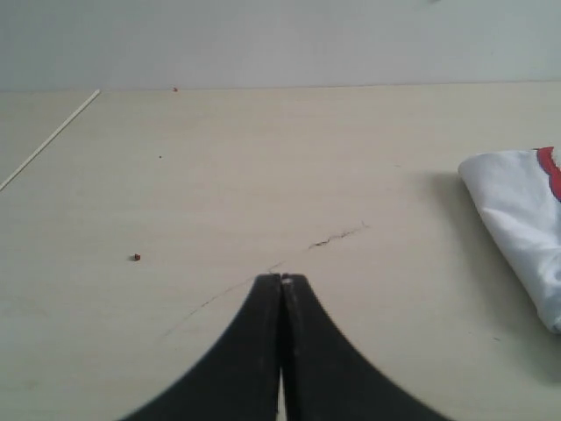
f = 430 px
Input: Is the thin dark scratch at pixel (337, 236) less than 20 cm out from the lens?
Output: No
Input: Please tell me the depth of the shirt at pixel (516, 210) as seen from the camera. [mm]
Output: It's roughly 371 mm from the lens.
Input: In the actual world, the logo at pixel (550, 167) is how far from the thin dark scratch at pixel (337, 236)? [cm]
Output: Roughly 20 cm.
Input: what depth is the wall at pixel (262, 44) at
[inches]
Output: 25 in.
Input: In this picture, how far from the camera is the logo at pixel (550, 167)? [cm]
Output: Somewhere near 40 cm.
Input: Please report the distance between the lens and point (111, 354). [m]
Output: The camera is 0.30 m from point (111, 354).
